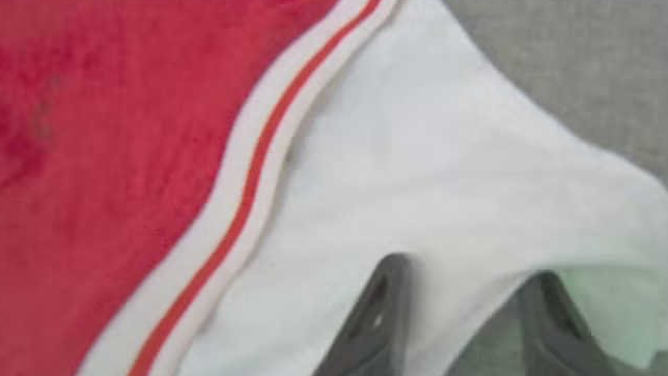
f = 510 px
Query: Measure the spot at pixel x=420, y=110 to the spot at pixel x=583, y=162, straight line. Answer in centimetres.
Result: Somewhere around 4.4cm.
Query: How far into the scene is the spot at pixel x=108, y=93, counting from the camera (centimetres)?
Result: Its depth is about 15.6cm.
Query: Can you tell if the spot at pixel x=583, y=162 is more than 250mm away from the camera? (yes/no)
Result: no
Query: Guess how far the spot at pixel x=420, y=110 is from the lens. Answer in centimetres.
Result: It's 13.3cm away.
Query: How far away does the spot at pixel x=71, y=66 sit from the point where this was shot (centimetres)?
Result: It's roughly 16.0cm from the lens.
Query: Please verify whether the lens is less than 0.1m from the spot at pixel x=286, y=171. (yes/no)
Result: no
